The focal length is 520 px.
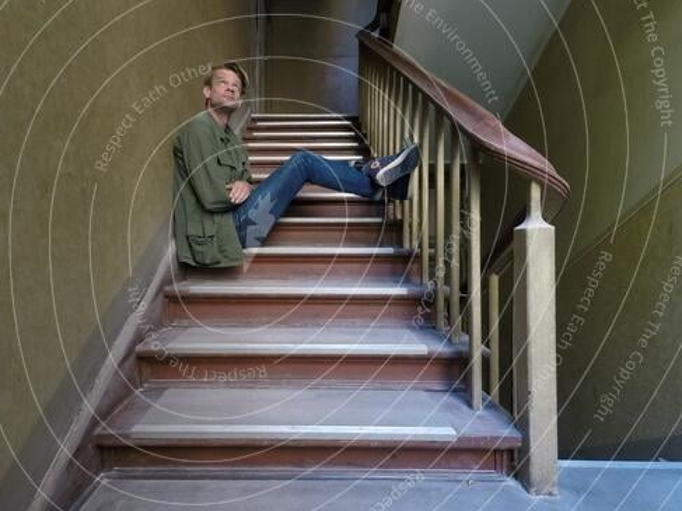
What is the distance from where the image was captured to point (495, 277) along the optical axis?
1.19 meters

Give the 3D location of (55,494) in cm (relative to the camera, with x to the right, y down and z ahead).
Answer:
(-50, 42, 83)

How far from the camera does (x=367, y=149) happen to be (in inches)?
110

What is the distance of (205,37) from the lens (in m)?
2.20

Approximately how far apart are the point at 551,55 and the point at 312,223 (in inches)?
62.8

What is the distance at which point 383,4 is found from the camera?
3.36 metres

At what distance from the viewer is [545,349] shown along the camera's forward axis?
1040 mm

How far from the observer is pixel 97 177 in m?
1.07

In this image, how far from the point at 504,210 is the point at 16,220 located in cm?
292

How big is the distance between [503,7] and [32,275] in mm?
2652

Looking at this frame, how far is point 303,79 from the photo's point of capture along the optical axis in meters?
5.16

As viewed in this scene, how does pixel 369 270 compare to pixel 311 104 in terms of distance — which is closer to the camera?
pixel 369 270

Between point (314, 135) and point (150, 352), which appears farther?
point (314, 135)

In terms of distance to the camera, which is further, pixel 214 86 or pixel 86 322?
pixel 214 86

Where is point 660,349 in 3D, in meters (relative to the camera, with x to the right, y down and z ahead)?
(1.01, 0.31, 1.87)

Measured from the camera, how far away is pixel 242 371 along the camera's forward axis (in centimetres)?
128

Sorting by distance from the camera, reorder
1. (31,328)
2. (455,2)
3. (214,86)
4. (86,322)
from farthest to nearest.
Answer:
1. (455,2)
2. (214,86)
3. (86,322)
4. (31,328)

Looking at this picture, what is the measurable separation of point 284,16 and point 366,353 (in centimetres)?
471

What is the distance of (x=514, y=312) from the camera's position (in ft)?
3.56

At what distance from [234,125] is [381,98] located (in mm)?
797

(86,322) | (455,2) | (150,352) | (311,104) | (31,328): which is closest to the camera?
(31,328)

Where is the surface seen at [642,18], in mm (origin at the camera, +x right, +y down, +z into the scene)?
(1059, -850, 2105)

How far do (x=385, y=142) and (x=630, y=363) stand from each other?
1.27 m
